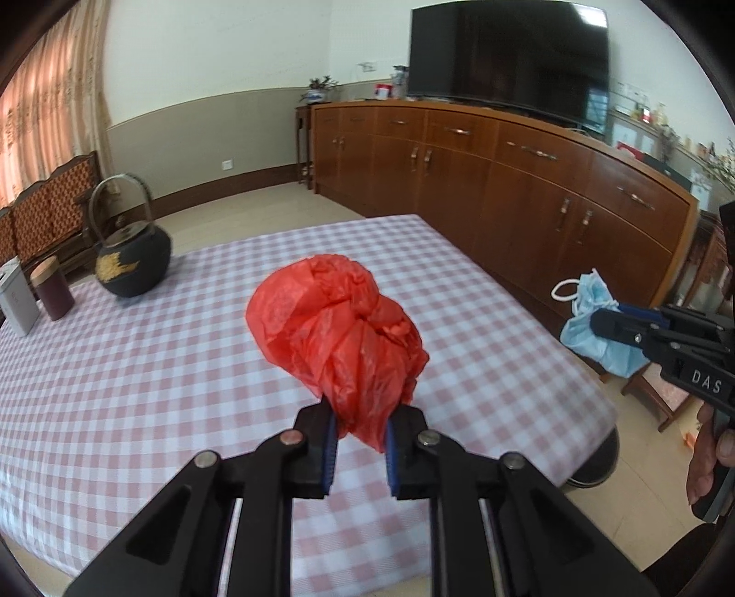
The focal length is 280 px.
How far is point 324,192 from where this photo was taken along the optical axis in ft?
6.82

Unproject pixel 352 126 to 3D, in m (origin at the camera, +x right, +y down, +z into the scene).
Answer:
(-0.044, -1.167, 1.472)

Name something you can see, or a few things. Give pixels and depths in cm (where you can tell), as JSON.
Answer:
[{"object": "wooden sideboard", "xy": [528, 193], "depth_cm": 81.9}, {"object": "black iron kettle", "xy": [133, 262], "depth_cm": 30.3}, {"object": "dark red canister", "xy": [52, 294]}, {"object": "crumpled red plastic bag", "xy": [338, 329], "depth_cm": 9.7}, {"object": "white tin", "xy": [17, 303]}, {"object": "tabletop", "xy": [138, 368], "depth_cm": 24.4}]

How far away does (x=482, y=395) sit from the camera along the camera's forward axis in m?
0.23

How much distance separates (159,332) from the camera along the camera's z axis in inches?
11.41

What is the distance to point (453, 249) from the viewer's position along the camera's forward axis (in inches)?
17.85

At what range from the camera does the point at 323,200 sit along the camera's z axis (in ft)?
6.69

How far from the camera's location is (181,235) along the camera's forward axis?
162.1 cm

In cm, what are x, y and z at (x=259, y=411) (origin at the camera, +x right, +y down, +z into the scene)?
(-8.6, 8.5, 22.1)

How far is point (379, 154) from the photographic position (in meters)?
1.40

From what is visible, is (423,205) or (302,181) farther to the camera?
(302,181)

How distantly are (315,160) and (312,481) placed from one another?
2.31 meters

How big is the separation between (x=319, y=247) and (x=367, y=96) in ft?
6.67

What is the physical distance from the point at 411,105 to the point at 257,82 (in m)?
1.64

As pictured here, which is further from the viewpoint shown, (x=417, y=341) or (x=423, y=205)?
(x=423, y=205)

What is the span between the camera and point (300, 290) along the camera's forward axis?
0.10 m

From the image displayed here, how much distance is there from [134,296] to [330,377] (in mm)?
434

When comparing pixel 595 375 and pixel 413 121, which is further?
pixel 413 121
